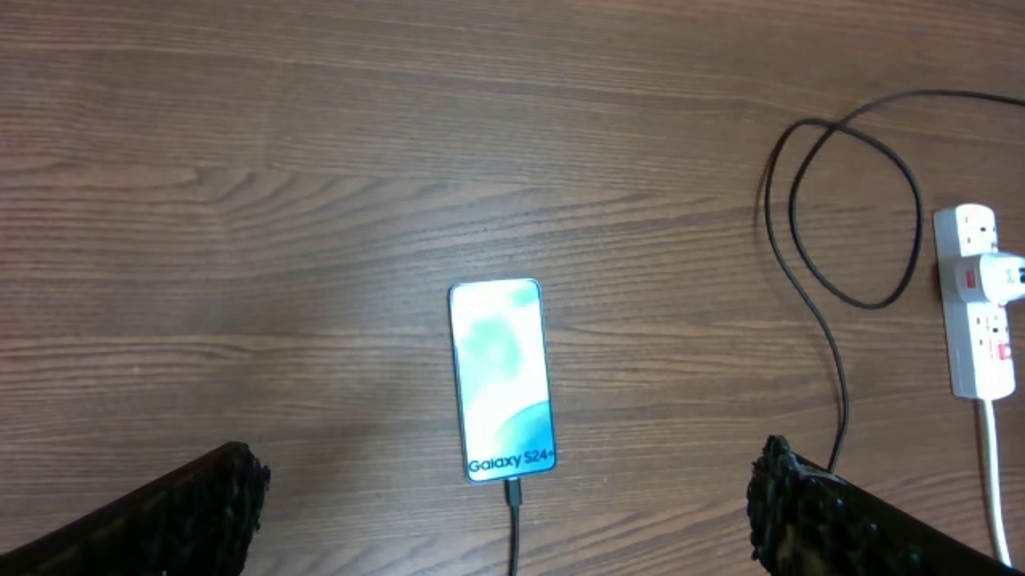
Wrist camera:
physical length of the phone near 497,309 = 6 inches.
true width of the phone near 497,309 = 3 inches.
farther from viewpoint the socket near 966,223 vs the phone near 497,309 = The socket.
